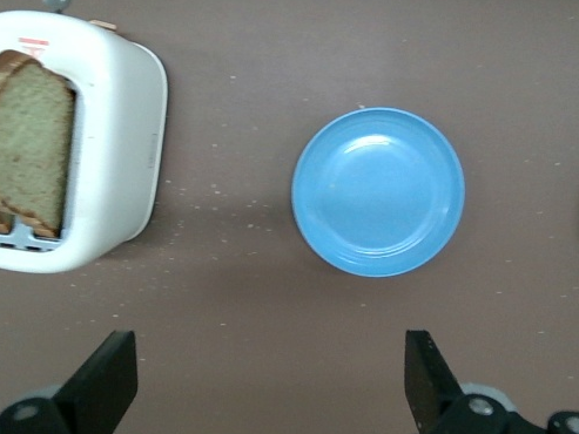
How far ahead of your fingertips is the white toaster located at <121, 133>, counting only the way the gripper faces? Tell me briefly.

Around 244 mm forward.

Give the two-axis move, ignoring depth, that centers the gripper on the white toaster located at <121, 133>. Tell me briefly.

Move the gripper 149 mm to the left and 72 mm up.

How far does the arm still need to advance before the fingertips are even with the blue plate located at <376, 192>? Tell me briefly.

Something like 380 mm.

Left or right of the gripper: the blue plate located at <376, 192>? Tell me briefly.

I'm going with right.

